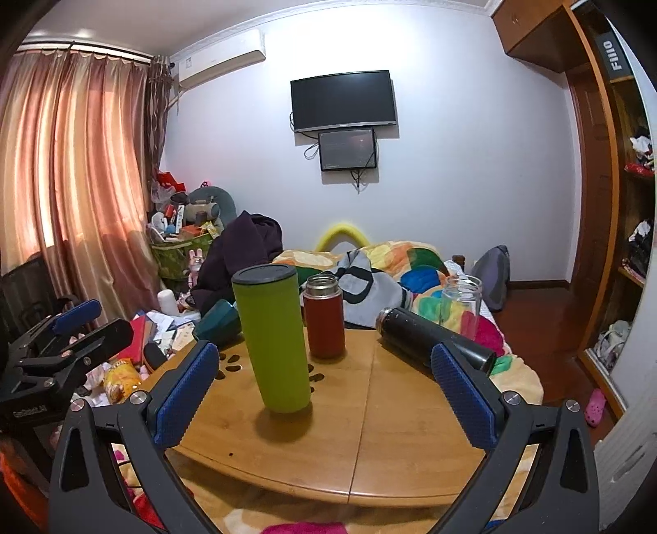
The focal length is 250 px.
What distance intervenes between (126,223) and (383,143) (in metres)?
2.020

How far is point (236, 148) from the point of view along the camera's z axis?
1829mm

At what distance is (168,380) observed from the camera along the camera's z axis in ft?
0.244

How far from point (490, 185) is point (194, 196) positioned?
2422mm

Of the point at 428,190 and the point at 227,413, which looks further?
the point at 428,190

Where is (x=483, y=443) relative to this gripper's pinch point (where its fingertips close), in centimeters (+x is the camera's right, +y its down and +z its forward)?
(5.1, 1.9, -7.4)

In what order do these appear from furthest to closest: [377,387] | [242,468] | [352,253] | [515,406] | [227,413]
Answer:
[352,253] → [377,387] → [227,413] → [242,468] → [515,406]

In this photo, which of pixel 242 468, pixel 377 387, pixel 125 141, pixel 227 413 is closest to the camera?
pixel 242 468

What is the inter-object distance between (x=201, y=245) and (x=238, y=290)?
1.704 m

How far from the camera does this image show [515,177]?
57.02 inches

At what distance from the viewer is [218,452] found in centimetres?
21.5

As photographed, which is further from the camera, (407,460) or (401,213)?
(401,213)

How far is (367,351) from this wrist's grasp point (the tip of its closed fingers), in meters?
0.302

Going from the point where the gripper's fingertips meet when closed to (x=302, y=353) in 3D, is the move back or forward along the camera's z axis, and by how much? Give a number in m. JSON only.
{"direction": "forward", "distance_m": 0.129}

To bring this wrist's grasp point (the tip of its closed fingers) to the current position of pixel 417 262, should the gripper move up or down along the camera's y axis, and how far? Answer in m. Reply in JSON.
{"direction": "up", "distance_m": 0.077}

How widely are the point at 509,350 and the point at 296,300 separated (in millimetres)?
654

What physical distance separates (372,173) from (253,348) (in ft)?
5.678

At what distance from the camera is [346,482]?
0.182 metres

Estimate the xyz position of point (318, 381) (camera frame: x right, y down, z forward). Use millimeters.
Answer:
(-6, 156, 340)

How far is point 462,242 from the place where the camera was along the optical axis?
1.737 meters

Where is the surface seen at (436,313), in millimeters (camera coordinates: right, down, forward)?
(309, 111, 635)

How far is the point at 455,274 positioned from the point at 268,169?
5.058 feet

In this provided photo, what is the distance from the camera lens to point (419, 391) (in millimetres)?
297

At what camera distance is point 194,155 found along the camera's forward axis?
1.910 metres

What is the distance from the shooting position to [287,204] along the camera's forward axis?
6.326 ft

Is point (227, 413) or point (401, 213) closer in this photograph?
point (227, 413)

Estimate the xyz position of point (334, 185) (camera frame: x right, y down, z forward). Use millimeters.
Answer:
(85, -648, 1806)
